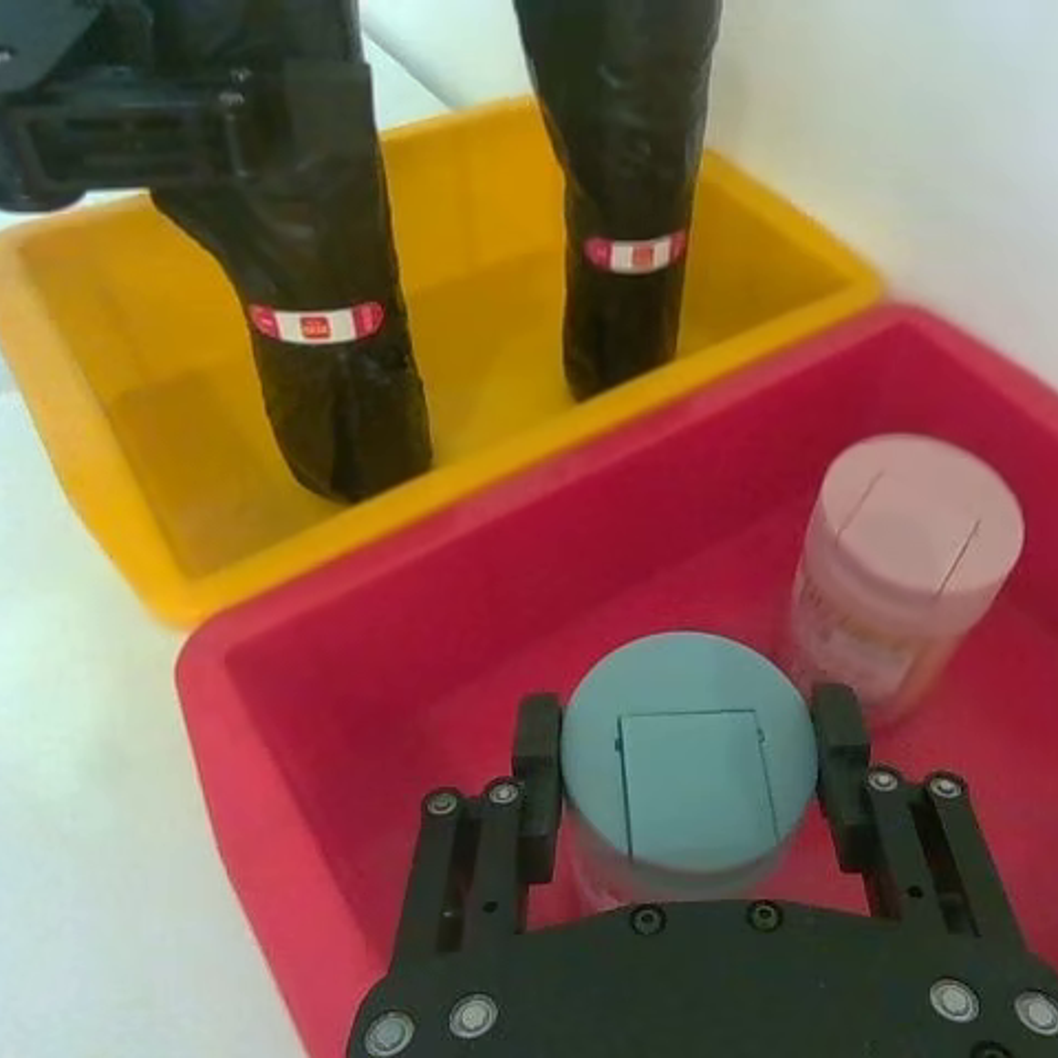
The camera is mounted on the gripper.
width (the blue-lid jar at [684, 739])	46 millimetres
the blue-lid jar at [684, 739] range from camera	155 millimetres
